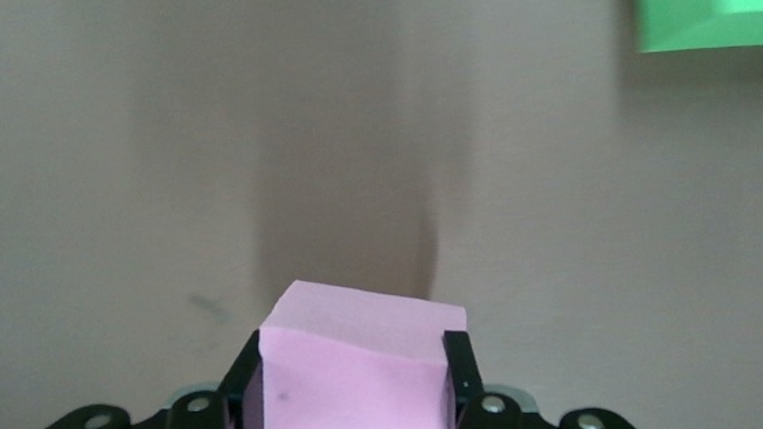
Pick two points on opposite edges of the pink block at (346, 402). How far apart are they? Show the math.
Real size ≈ 4.7 cm
Edges: (264, 389), (446, 418)
Size in the image = √((446 - 264)² + (418 - 389)²) = 184 px
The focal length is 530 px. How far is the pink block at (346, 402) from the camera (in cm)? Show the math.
Distance = focal length · real size / size in the image = 530 · 4.7 / 184 = 13.5 cm
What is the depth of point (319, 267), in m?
0.232
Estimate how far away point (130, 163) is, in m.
0.234
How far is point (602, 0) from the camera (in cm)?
22.0
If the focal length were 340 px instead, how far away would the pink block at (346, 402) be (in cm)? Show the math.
Distance = focal length · real size / size in the image = 340 · 4.7 / 184 = 8.7 cm
